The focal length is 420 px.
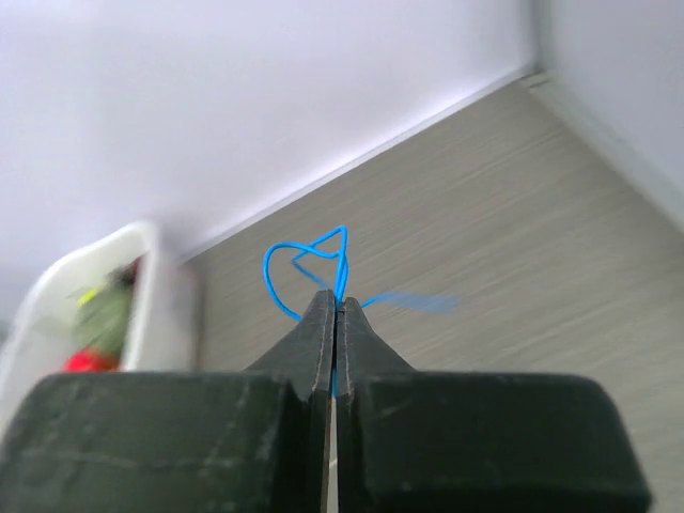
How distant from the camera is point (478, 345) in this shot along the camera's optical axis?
50.0cm

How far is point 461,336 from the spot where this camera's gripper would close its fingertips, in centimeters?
40.3

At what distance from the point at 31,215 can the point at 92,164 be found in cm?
15.9

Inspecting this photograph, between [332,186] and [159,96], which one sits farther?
[332,186]

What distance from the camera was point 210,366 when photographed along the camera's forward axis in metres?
0.658

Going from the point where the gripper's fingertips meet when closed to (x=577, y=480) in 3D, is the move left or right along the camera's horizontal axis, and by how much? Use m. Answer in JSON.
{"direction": "right", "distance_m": 0.020}

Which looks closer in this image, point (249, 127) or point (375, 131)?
point (249, 127)

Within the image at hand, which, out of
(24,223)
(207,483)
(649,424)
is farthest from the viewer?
(24,223)

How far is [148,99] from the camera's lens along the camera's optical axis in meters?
0.609

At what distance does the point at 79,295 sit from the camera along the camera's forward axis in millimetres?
750

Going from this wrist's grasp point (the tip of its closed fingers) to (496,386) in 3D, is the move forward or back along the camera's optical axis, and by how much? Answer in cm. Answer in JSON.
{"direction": "back", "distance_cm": 11.5}

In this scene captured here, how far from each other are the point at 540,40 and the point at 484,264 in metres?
0.401

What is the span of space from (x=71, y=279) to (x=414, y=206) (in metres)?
0.615

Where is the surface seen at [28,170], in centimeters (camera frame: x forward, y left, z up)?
(64.7, 49.3, 13.4)

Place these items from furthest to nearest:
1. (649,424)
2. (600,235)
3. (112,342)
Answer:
(112,342) > (600,235) > (649,424)

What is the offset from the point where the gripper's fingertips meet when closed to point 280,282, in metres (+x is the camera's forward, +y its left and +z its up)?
(0.535, 0.100, -0.025)

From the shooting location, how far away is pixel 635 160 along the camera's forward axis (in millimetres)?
536

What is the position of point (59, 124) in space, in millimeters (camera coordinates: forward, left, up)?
(605, 416, 193)

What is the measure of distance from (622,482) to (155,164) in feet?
2.494

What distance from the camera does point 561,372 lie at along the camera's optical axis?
452 mm

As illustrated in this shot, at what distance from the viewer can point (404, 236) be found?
2.061 feet

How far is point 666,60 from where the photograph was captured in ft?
1.493

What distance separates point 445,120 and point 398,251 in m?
0.266

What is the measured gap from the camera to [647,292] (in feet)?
1.486

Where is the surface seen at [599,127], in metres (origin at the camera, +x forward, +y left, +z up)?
(0.584, -0.360, 0.181)

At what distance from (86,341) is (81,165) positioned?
28.0cm

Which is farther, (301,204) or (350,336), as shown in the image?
(301,204)
